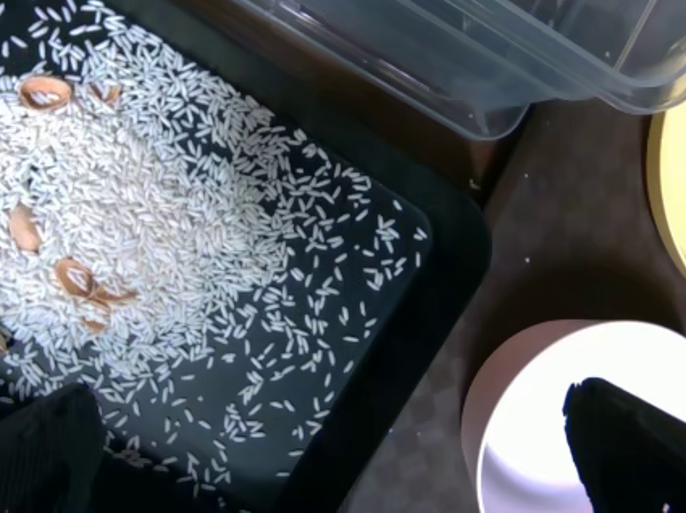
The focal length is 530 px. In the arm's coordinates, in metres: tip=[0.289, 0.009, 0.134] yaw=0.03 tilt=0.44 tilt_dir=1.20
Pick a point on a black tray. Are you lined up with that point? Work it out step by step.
Black tray: pixel (414, 333)
Spot straight below the gripper: (271, 282)
Offset right in the image ≈ 0.062 m
Offset up in the image ≈ -0.022 m
Image right, in the arm's axes = (cos(yaw), sin(yaw)) = (cos(0.03), sin(0.03)) = (1.000, 0.030)
Image up, in the arm's axes = (-sin(yaw), cos(yaw)) = (-0.030, 1.000)
Move = offset right · image right + offset up · image up = 0.062 · (1.000, 0.030) + (-0.022) · (-0.030, 1.000) = (0.063, -0.020) m
Target = tip + move = (0.289, 0.009) + (0.063, -0.020) = (0.352, -0.011) m
Distance to move = √(0.063² + (-0.020)²) = 0.066 m
Lined up (within 0.02 m)? 0.066 ≥ 0.02, so no
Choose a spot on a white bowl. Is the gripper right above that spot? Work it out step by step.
White bowl: pixel (546, 346)
Spot straight below the gripper: (271, 282)
Offset right in the image ≈ 0.112 m
Offset up in the image ≈ -0.024 m
Image right, in the arm's axes = (cos(yaw), sin(yaw)) = (cos(0.03), sin(0.03)) = (1.000, 0.030)
Image up, in the arm's axes = (-sin(yaw), cos(yaw)) = (-0.030, 1.000)
Move = offset right · image right + offset up · image up = 0.112 · (1.000, 0.030) + (-0.024) · (-0.030, 1.000) = (0.113, -0.021) m
Target = tip + move = (0.289, 0.009) + (0.113, -0.021) = (0.402, -0.012) m
Distance to move = √(0.113² + (-0.021)²) = 0.115 m
Lined up (within 0.02 m)? 0.115 ≥ 0.02, so no
